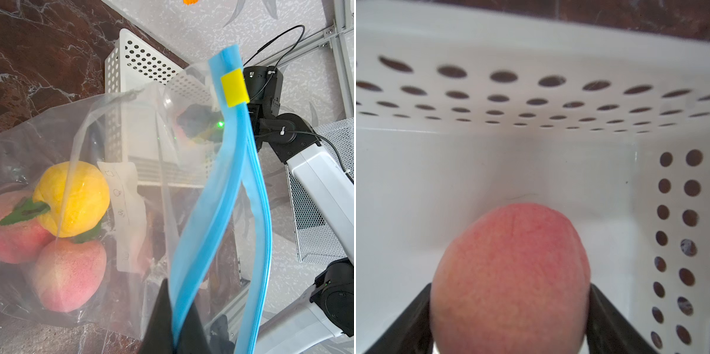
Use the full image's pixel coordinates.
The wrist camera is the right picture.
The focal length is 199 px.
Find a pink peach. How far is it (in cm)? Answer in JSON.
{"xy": [510, 276], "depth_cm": 7.1}
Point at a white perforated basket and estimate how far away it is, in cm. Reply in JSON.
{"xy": [508, 92], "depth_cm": 7.0}
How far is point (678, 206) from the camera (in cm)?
11.2
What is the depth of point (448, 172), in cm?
11.8
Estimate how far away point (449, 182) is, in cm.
11.8
